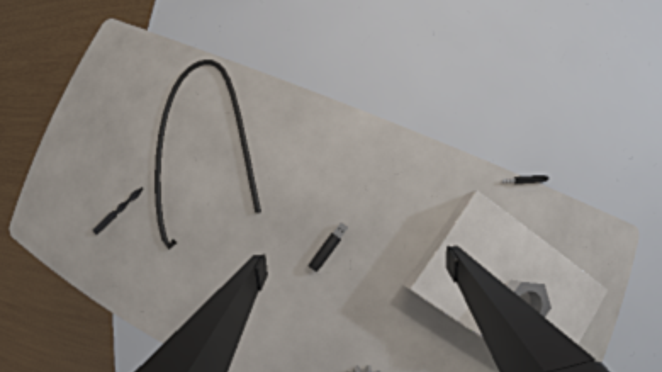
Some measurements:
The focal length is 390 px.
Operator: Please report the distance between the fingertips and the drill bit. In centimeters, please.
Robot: The fingertips are 28.7 cm from the drill bit.
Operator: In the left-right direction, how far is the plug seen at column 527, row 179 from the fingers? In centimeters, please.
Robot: For the plug seen at column 527, row 179: 16.5 cm to the right.
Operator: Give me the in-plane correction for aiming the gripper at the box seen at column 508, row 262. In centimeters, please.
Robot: Jog 13.0 cm to the right and 7.0 cm down.
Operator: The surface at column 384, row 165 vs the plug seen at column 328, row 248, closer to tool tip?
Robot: The plug seen at column 328, row 248.
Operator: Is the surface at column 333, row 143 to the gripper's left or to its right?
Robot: Pretty sure it's left.
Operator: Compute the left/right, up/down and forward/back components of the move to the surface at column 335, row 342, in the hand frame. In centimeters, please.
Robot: 1.5 cm to the left, 14.4 cm down and 14.6 cm forward, relative to the hand.
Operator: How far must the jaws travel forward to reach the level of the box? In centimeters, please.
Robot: Something like 14.3 cm.
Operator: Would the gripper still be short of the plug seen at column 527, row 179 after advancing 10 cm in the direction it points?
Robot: yes
